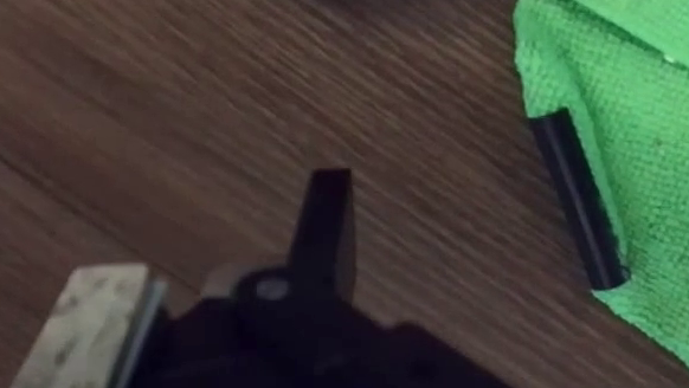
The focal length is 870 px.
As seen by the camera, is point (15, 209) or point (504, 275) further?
point (15, 209)

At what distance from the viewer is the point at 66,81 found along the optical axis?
241mm

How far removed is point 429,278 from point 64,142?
0.106 m

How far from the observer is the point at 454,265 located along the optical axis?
23.2cm

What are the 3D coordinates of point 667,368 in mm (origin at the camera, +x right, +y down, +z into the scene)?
(85, 46, 227)

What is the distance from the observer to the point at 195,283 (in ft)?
0.821

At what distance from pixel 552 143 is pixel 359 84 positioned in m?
0.053

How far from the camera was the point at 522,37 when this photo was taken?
0.654ft

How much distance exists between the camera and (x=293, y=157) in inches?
9.19

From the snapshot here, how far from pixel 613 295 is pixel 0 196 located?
16.9 cm

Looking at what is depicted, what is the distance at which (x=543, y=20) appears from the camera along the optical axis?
0.668 feet

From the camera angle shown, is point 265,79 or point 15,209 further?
point 15,209

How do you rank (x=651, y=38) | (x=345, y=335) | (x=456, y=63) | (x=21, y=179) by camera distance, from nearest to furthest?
(x=345, y=335), (x=651, y=38), (x=456, y=63), (x=21, y=179)

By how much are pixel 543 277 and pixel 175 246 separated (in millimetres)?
101

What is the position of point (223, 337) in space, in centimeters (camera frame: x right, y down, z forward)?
(-1.6, 1.9, 11.9)

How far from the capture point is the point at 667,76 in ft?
0.660

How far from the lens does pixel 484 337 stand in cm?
23.6

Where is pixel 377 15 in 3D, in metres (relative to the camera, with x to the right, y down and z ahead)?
(0.008, -0.045, 0.217)

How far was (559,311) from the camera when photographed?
229mm

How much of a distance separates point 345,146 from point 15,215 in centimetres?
9.6

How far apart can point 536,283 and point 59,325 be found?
142 millimetres

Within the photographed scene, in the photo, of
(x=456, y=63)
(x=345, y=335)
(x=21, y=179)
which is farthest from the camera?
(x=21, y=179)

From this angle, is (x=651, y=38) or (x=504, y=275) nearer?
(x=651, y=38)
